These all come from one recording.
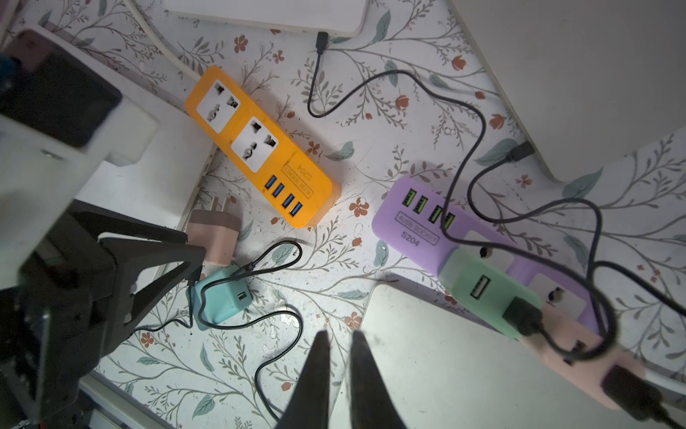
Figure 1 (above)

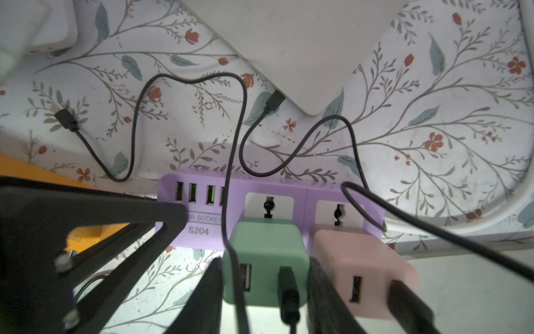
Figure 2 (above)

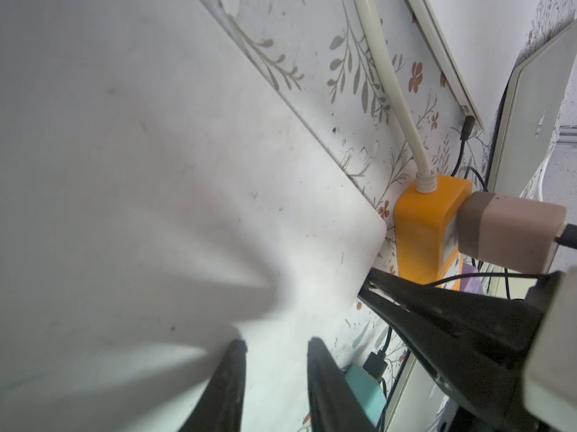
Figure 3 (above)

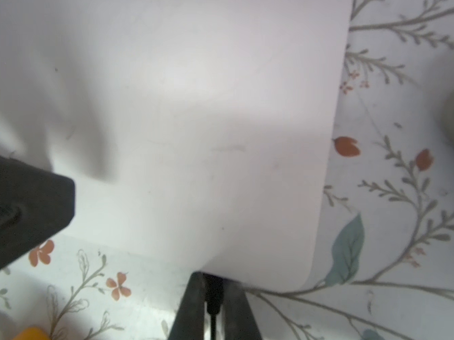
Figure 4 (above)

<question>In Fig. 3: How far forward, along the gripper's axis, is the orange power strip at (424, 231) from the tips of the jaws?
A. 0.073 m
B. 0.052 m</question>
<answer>A</answer>
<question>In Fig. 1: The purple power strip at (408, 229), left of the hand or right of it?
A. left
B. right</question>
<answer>B</answer>
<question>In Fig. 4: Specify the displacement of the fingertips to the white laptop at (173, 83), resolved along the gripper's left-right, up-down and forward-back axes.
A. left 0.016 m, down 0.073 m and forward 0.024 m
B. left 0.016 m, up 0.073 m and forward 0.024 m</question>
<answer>B</answer>
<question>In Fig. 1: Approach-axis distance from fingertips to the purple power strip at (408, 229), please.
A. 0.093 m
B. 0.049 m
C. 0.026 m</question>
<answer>A</answer>
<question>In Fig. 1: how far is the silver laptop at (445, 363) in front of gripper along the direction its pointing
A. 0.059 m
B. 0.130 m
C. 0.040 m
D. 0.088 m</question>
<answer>A</answer>
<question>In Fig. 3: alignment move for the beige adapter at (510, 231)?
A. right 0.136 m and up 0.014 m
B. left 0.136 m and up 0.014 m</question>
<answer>A</answer>
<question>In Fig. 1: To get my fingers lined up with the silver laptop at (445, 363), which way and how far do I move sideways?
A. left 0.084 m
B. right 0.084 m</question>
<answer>B</answer>
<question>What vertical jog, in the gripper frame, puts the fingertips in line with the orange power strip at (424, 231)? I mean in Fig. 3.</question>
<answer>up 0.008 m</answer>
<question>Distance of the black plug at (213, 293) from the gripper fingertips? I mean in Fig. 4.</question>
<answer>0.005 m</answer>
